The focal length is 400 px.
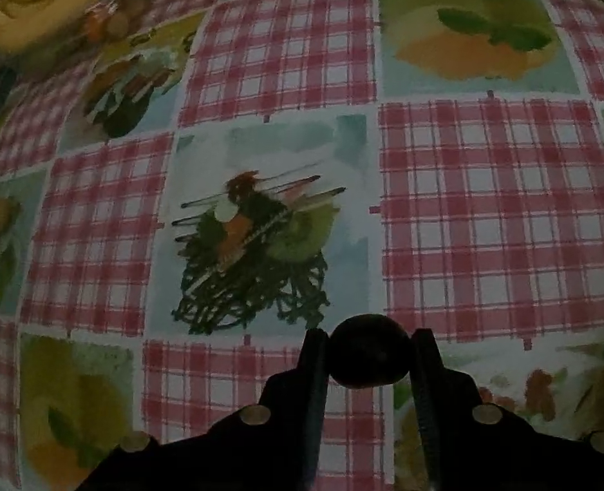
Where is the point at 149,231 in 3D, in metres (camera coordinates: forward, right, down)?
(0.214, -0.088, -0.008)

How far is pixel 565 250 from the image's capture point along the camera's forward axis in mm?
149

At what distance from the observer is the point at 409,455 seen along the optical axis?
0.144 m

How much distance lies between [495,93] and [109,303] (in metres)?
0.243

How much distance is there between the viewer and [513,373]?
142 mm

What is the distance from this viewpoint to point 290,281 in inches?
7.15

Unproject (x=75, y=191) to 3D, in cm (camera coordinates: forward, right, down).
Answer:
(24.5, -16.2, -3.7)

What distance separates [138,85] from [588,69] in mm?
303

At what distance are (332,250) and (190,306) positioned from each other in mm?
77

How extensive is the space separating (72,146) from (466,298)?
287 mm

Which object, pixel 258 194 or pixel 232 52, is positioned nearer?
pixel 258 194

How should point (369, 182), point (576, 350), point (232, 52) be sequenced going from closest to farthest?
point (576, 350) → point (369, 182) → point (232, 52)

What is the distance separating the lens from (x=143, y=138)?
23.8 cm

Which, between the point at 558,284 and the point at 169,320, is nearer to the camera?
the point at 558,284

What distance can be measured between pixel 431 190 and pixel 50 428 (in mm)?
266

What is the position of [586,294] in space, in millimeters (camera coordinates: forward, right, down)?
(141, 124, 23)

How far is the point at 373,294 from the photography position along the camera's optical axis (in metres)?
0.169

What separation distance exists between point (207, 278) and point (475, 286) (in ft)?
0.416

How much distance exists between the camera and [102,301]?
0.687 feet

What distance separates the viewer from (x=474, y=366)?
14.7 cm

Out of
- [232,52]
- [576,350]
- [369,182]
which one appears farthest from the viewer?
[232,52]

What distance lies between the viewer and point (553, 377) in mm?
135

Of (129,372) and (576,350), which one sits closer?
(576,350)
